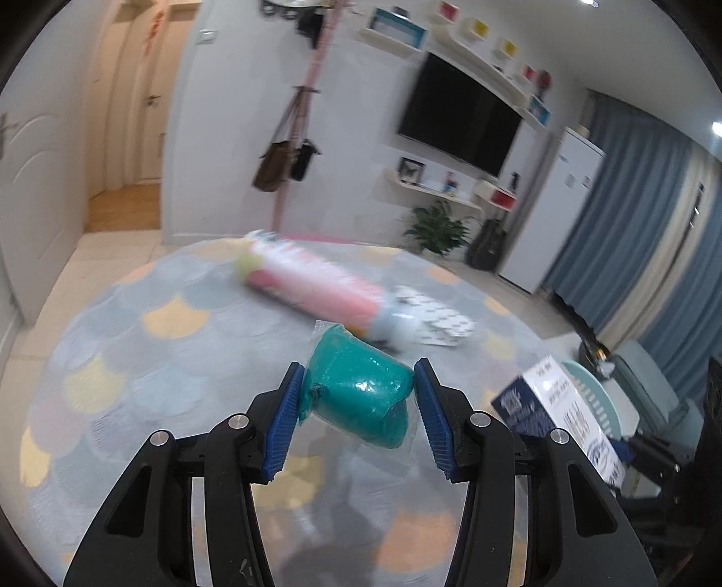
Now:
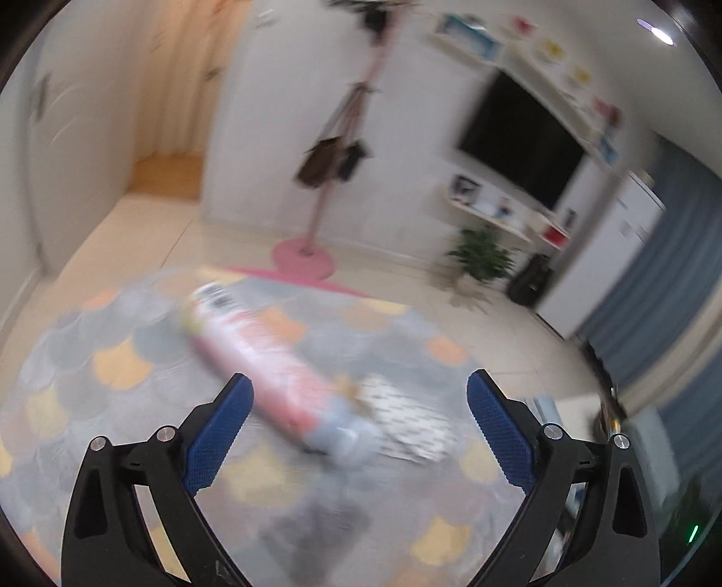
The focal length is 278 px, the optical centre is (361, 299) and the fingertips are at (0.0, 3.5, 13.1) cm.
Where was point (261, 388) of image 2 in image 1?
[325, 292]
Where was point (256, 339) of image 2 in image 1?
[313, 258]
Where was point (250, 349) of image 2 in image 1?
[310, 265]
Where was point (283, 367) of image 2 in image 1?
[341, 272]
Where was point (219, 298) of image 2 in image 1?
[270, 237]
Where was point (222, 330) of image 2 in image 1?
[281, 256]
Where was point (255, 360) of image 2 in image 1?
[320, 272]
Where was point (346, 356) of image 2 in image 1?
[371, 279]
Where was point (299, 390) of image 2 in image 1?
[360, 286]
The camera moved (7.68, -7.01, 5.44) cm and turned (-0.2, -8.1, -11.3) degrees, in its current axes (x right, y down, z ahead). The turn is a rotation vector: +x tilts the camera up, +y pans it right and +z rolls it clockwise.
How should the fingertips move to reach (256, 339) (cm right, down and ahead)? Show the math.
Same point in image 1: (313, 258)
Lens distortion: small
With the camera's turn undone = (313, 258) rotated by (0.2, 8.1, 11.3) degrees = (361, 253)
Parallax in x = 361 - 256 = 105 px
Pixels from centre = 361 - 361 = 0 px
Depth = (focal length * move right - pixels from centre * move ahead) / parallax = (278 * 7.68 - 0 * 5.44) / 105 = (2135.04 - 0) / 105 = 2135.04 / 105 = 20.3 cm
Right of the camera ~ -8.1 cm
Down from the camera ~ 3.1 cm
From the fingertips = (right, down, depth) - fingertips = (-8.1, 3.1, 20.3) - (0.0, 3.5, 13.1) = (-8.1, -0.4, 7.2) cm
Between the fingers? no
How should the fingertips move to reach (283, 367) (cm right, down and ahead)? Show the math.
Same point in image 1: (341, 272)
Lens distortion: small
With the camera's turn undone = (341, 272) rotated by (0.2, 8.1, 11.3) degrees = (386, 271)
Parallax in x = 386 - 283 = 103 px
Pixels from centre = 386 - 361 = 25 px
Depth = (focal length * move right - pixels from centre * move ahead) / parallax = (278 * 7.68 - 25 * 5.44) / 103 = (2135.04 - 136) / 103 = 1999.04 / 103 = 19.4 cm
Right of the camera ~ -5.7 cm
Down from the camera ~ 5.0 cm
From the fingertips = (right, down, depth) - fingertips = (-5.7, 5.0, 19.4) - (0.0, 3.5, 13.1) = (-5.7, 1.5, 6.3) cm
Between the fingers? no
